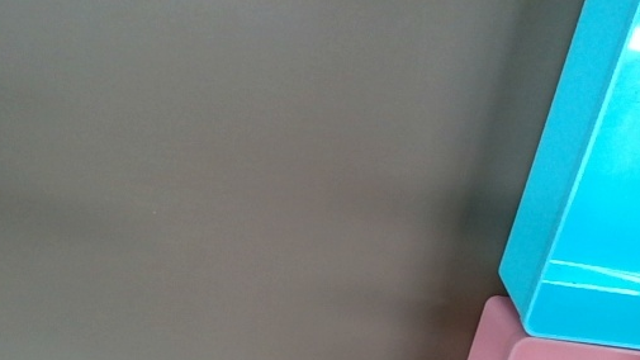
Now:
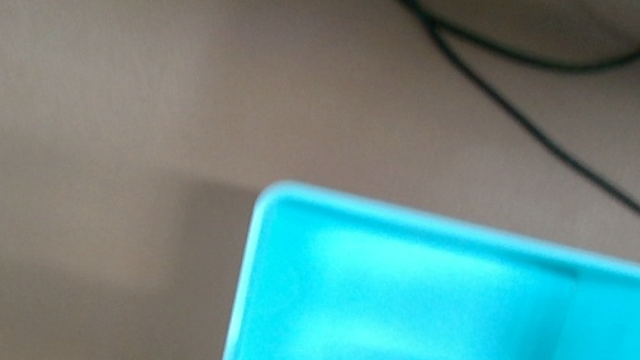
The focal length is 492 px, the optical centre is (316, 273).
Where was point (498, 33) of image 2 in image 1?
out of view
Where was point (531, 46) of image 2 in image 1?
out of view
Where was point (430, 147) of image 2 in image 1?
out of view
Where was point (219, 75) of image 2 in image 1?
out of view
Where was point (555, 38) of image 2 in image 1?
out of view
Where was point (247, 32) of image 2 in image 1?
out of view
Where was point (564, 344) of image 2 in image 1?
out of view
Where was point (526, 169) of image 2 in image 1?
out of view
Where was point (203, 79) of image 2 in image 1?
out of view
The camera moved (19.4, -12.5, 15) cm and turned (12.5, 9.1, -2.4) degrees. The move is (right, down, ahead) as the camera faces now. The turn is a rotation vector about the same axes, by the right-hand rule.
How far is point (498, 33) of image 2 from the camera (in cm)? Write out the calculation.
Same point in image 1: out of view, so can't triangulate
Depth ≈ 30.8 cm
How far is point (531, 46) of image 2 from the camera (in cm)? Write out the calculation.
Same point in image 1: out of view, so can't triangulate
Depth ≈ 31.2 cm
